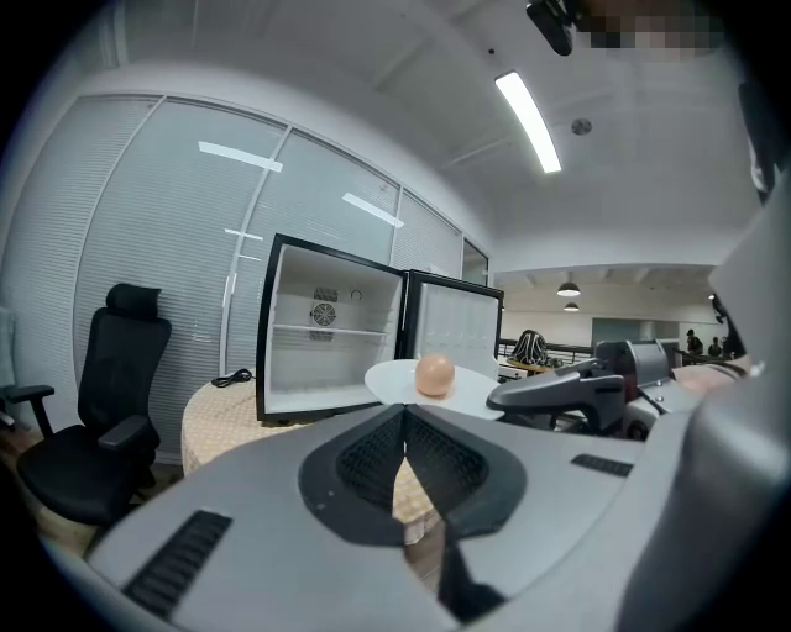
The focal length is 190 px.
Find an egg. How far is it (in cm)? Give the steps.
Pixel: (435, 372)
Endpoints: (415, 375), (454, 375)
Apparent size = 454 - 415 = 39 px
Physical size ≈ 3.7 cm
Distance = focal length · physical size / apparent size = 190 · 3.7 / 39 = 18.0 cm
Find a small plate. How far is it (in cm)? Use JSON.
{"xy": [467, 403], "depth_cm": 15.4}
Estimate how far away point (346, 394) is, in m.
0.564
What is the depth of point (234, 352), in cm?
86.9
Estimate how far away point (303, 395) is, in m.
0.495
